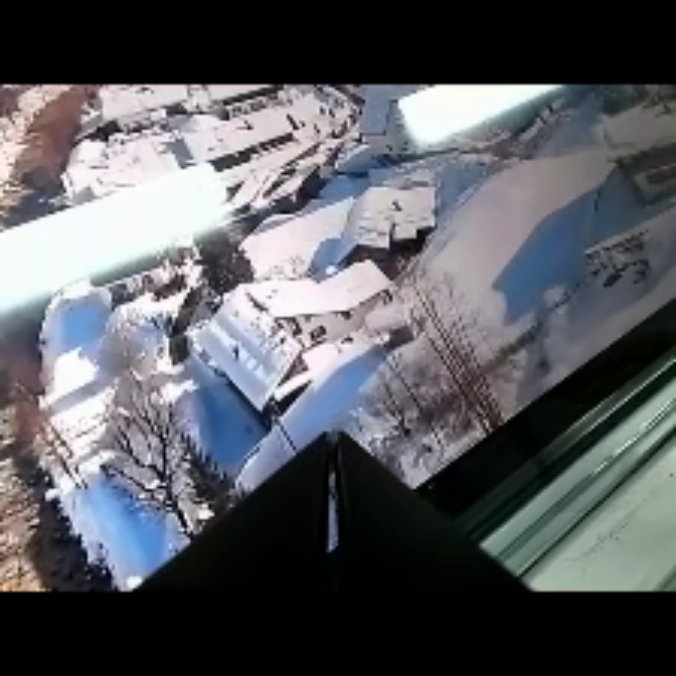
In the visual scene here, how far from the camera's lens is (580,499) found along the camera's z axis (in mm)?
619

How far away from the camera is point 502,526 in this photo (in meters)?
0.58

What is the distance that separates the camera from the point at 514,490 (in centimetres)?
60.2

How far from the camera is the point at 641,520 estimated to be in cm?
62.0

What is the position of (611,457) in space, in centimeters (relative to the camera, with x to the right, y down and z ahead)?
(26.4, 9.6, 64.7)

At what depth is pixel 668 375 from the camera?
2.306 ft

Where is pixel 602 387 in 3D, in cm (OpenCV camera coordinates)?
(26.4, 3.5, 66.9)

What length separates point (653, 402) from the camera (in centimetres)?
68.5

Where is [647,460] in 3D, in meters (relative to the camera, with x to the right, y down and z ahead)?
(0.300, 0.100, 0.656)

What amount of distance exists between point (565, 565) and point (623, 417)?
0.532 ft

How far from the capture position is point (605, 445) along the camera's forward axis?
64.8 centimetres

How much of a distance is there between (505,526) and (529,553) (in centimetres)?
2.8

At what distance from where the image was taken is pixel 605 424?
25.88 inches

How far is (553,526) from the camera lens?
0.60m

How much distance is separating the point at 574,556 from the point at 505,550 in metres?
0.06

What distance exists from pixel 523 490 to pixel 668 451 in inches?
6.27
